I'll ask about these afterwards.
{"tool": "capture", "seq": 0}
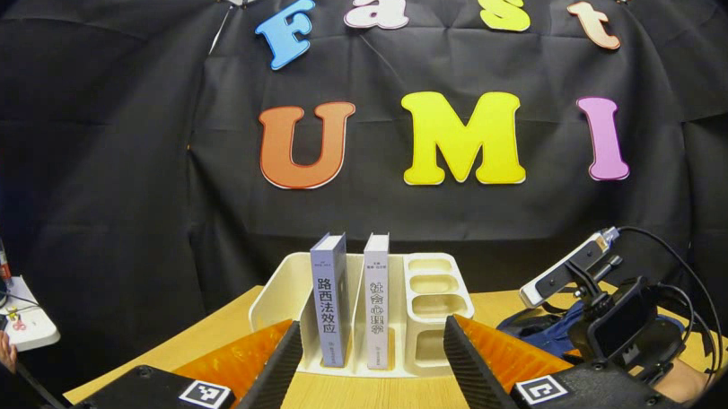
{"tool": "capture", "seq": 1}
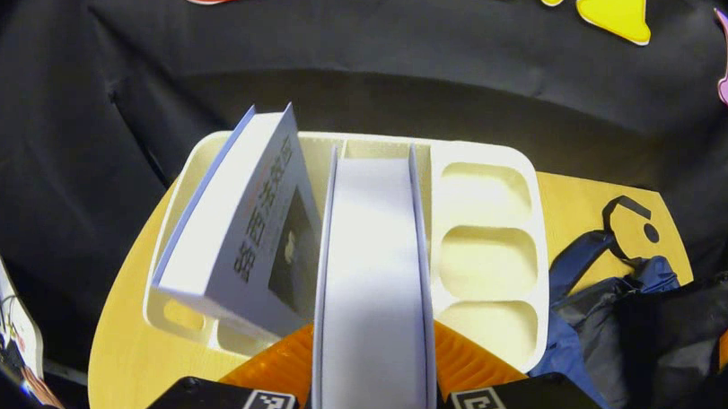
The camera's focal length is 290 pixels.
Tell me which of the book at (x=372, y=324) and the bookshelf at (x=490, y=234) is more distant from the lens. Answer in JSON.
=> {"value": "bookshelf"}
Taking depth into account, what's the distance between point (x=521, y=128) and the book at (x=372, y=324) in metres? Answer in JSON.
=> {"value_m": 0.447}
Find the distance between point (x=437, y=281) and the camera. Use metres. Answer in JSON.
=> {"value_m": 0.199}
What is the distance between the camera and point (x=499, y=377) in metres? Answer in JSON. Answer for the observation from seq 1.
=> {"value_m": 0.074}
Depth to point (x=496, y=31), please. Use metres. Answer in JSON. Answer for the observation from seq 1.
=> {"value_m": 0.290}
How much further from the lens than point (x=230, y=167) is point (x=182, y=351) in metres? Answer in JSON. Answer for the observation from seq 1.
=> {"value_m": 0.112}
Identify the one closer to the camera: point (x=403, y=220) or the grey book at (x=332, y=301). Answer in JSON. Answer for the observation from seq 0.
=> {"value": "grey book at (x=332, y=301)"}
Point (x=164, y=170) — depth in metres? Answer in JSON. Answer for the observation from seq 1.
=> {"value_m": 0.639}
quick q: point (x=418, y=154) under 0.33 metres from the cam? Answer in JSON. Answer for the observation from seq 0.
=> {"value": false}
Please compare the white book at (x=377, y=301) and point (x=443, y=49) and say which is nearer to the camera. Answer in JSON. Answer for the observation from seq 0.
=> {"value": "white book at (x=377, y=301)"}
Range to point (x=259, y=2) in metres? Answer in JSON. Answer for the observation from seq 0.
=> {"value_m": 0.870}
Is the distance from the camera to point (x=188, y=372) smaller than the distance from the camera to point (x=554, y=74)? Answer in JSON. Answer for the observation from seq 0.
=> {"value": true}
